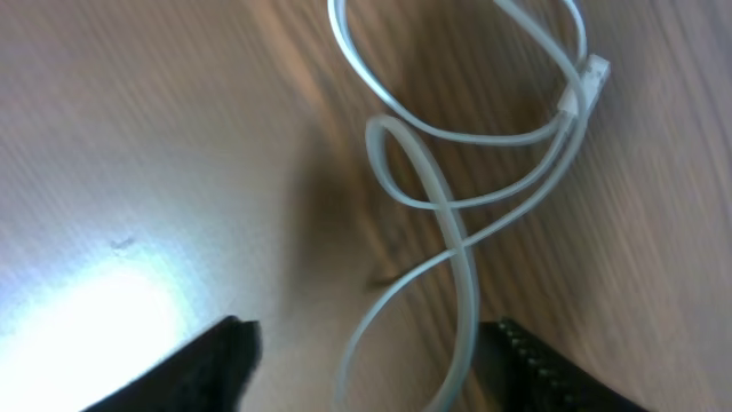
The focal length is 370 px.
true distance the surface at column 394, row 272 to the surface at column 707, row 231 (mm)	200
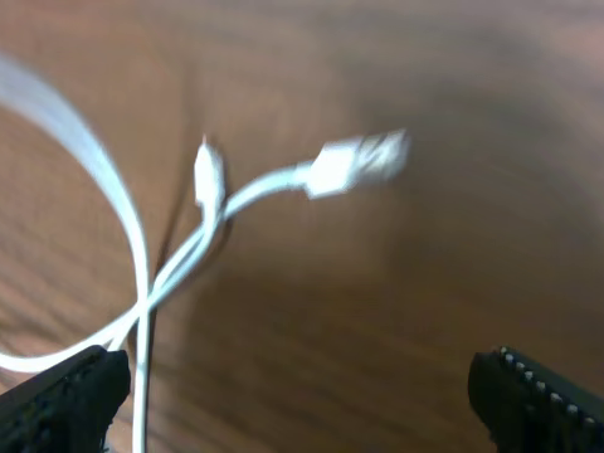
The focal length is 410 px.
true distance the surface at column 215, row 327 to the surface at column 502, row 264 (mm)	94
